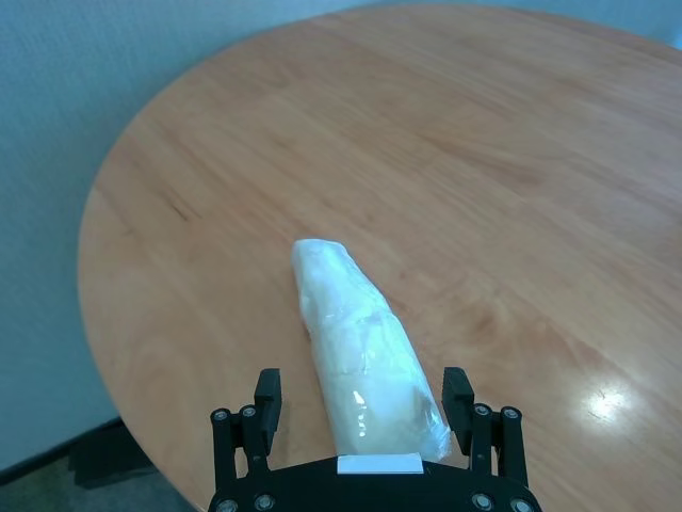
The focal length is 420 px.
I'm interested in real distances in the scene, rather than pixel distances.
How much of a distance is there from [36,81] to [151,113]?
0.466ft

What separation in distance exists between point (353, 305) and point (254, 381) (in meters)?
0.068

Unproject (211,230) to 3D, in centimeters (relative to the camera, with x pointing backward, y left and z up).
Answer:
(-28.9, 8.6, 2.0)

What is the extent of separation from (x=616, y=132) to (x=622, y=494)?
0.946 ft

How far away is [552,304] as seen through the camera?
9.75 inches

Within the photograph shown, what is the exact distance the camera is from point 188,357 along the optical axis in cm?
23.0

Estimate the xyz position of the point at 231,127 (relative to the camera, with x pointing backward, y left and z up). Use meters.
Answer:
(-0.364, 0.091, 0.116)

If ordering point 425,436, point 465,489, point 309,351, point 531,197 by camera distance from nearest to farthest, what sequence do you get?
point 465,489 < point 425,436 < point 309,351 < point 531,197

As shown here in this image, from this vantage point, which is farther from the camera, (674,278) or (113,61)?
(113,61)

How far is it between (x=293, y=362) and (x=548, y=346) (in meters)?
0.141

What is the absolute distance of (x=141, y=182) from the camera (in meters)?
0.321

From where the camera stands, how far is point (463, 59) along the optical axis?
1.411 feet

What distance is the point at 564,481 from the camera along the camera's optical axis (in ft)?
0.621

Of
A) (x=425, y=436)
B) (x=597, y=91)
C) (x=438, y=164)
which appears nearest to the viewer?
(x=425, y=436)

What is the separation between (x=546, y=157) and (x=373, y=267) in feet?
0.589

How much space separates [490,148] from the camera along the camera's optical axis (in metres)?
0.339

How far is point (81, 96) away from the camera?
1.450ft

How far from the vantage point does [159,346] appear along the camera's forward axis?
234mm

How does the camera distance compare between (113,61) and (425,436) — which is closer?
(425,436)

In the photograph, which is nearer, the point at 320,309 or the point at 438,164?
the point at 320,309

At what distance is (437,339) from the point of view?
235 mm

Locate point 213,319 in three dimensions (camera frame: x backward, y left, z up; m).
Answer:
(-0.245, 0.072, -0.035)

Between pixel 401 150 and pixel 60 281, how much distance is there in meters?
0.528
